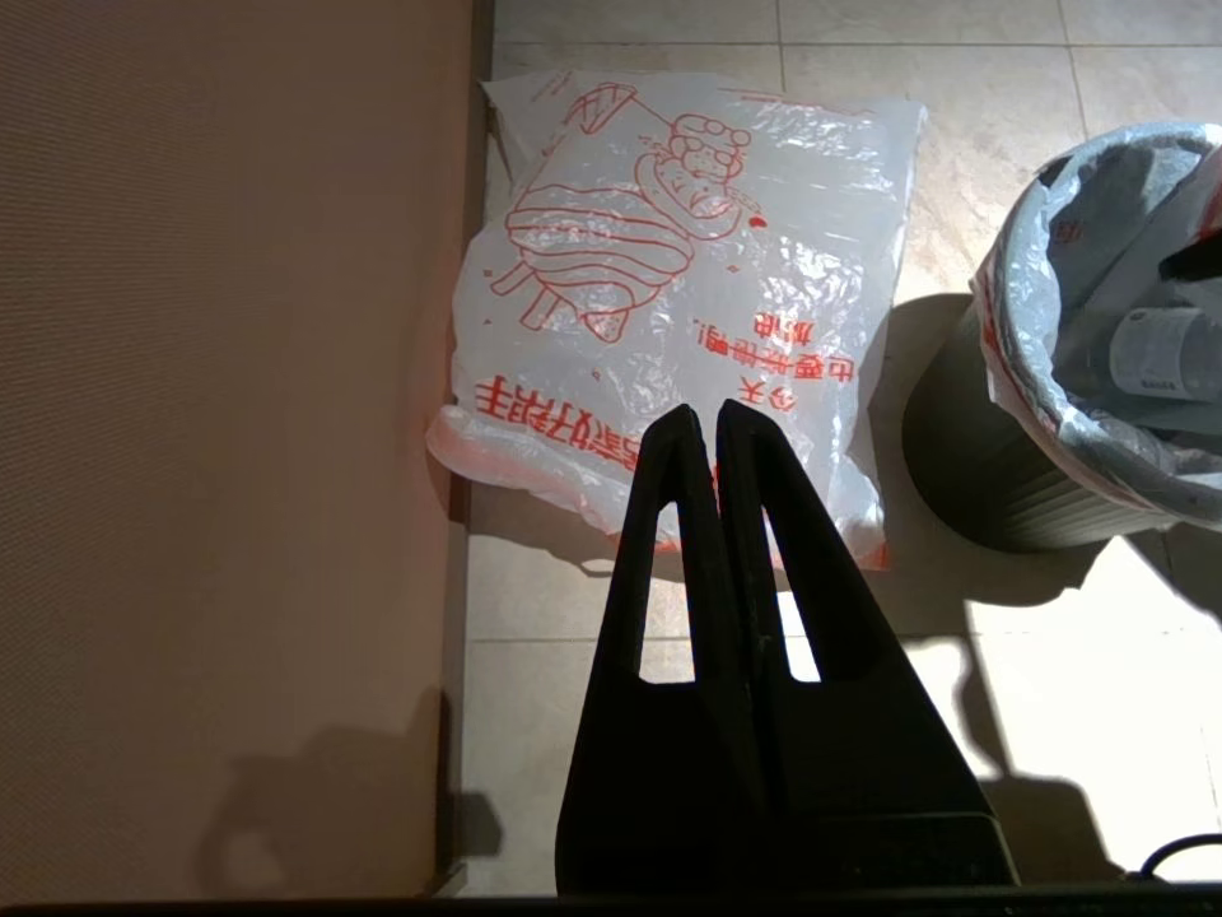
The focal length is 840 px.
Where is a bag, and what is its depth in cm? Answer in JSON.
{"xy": [677, 278], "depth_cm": 68.6}
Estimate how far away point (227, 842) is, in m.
0.32
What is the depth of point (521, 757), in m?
0.72
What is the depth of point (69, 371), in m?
0.23
